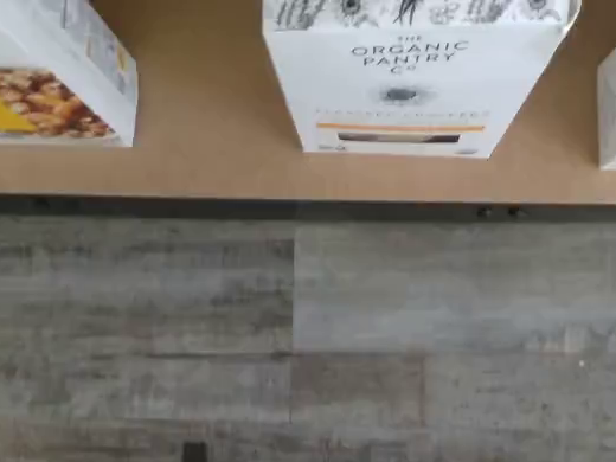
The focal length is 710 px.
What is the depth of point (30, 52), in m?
0.330
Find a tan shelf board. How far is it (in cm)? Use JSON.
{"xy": [210, 148], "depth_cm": 47.0}
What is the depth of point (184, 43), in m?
0.477
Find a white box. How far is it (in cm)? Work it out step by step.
Location: (411, 83)
Edges: (277, 79), (538, 79)
Apparent size = 538 − 277 = 261 px
Actual size ≈ 11.9 cm
Depth = focal length × actual size / apparent size = 710 × 11.9 / 261 = 32.4 cm
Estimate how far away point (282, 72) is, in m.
0.326
